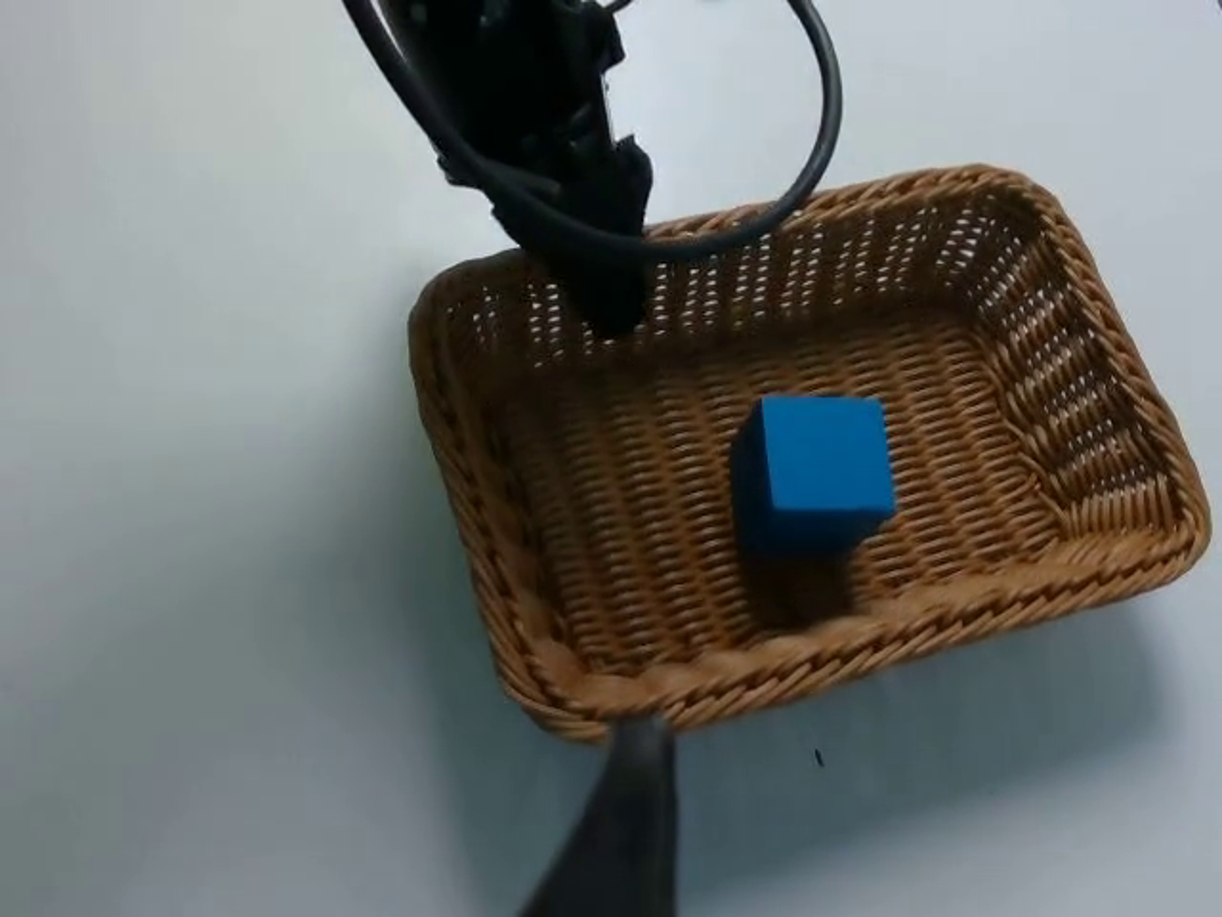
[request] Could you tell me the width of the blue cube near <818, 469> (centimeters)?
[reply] Around 6.8 centimeters across.
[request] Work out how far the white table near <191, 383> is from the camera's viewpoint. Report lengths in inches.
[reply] Approximately 19.1 inches.
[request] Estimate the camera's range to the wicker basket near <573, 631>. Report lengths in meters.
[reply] 0.465 meters.
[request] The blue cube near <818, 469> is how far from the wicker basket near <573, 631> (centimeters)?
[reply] Roughly 11.6 centimeters.
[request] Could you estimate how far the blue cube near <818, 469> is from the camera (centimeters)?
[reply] About 44.6 centimeters.
